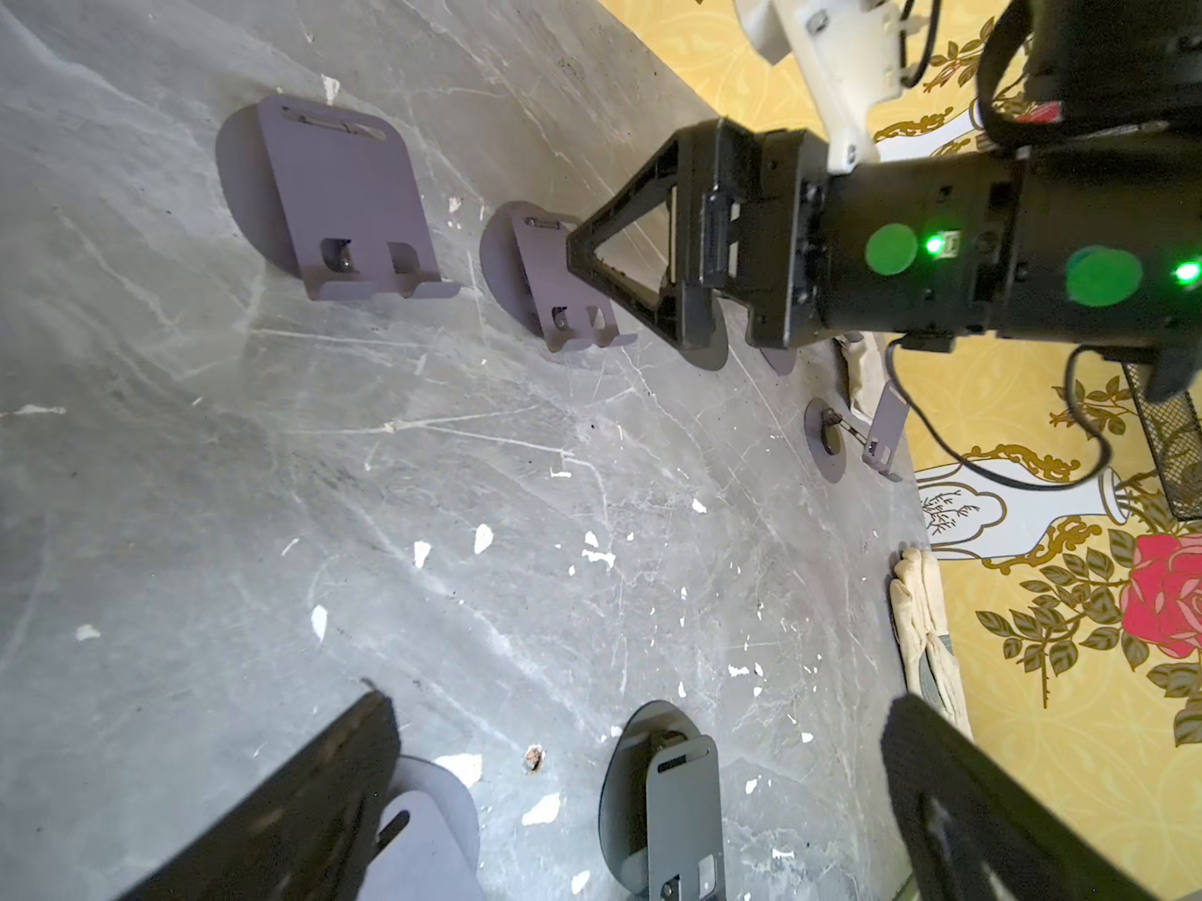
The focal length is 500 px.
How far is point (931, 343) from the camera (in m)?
0.168
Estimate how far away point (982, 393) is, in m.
0.711
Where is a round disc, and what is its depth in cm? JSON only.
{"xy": [832, 461], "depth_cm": 52.6}
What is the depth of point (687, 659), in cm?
31.5
